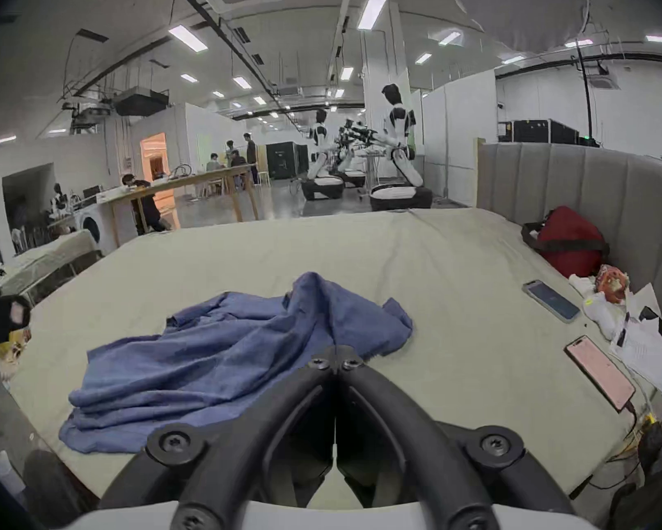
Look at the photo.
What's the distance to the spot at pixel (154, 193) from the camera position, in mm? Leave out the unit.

1695

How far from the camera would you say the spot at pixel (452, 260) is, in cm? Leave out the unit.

55.5

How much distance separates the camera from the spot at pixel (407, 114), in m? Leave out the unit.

1.992

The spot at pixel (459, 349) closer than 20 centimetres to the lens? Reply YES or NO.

NO

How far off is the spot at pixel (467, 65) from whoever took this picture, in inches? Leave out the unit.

210.9

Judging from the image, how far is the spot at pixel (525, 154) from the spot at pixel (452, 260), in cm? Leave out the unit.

59.0

